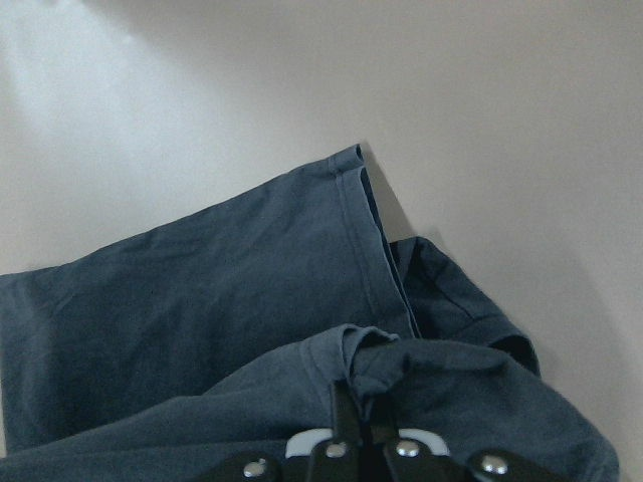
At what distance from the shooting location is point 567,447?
0.585 ft

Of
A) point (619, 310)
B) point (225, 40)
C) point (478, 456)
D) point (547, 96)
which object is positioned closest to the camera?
point (478, 456)

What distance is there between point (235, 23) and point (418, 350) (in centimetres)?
33.9

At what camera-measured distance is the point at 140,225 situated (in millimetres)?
365

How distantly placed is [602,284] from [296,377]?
0.199m

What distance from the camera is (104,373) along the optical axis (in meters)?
0.309

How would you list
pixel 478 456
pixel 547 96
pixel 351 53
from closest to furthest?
pixel 478 456, pixel 547 96, pixel 351 53

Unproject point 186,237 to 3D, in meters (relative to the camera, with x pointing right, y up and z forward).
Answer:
(-0.098, 0.001, 0.332)

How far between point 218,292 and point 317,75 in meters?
0.182

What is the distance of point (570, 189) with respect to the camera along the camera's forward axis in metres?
0.291

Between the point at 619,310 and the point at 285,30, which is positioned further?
the point at 285,30

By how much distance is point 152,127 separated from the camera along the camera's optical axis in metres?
0.391

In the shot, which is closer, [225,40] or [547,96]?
[547,96]

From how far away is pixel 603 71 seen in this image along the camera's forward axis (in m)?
0.303

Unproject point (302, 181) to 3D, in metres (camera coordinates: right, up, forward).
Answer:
(-0.014, 0.041, 0.327)

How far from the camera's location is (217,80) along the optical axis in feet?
1.265

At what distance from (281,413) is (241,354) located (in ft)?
0.395

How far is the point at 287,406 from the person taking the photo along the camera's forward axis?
177mm

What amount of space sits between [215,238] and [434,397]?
20.3cm

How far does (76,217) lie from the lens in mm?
386

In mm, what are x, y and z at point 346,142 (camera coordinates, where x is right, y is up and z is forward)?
(17, 70, 336)

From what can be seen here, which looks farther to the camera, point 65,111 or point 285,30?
point 65,111

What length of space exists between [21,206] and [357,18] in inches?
12.92
